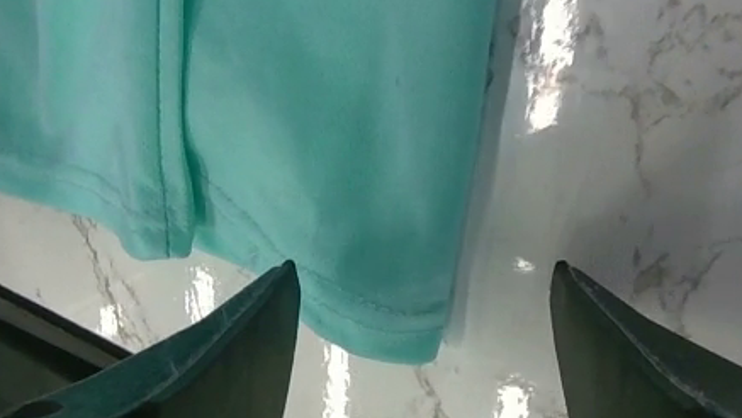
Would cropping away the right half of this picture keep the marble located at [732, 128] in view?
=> no
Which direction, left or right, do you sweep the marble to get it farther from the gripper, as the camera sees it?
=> right
